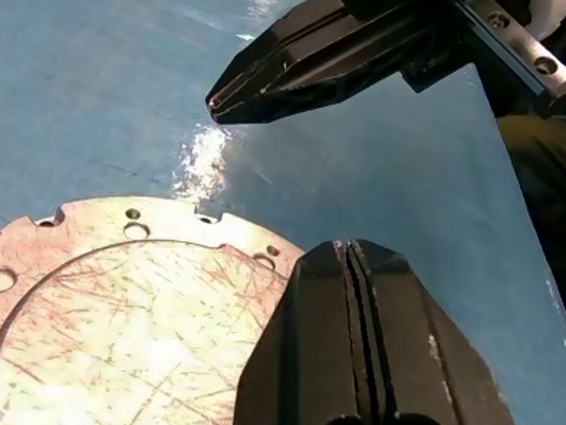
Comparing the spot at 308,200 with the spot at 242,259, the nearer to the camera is the spot at 242,259.
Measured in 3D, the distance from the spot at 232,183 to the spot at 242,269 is 8.5 cm.
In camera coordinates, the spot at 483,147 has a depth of 27.6 cm.
